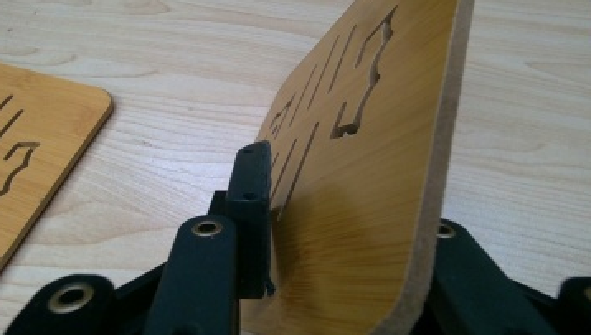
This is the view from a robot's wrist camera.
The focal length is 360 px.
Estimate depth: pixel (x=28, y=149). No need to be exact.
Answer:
Looks like 20 cm.
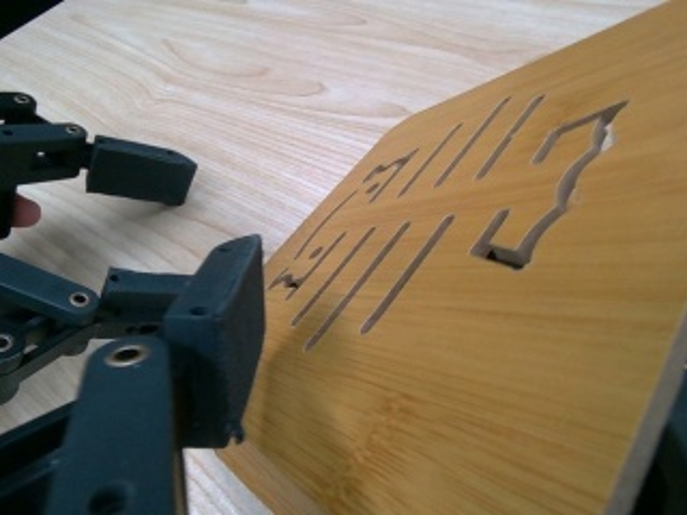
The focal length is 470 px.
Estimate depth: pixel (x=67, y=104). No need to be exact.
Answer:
Looks like 28 cm.
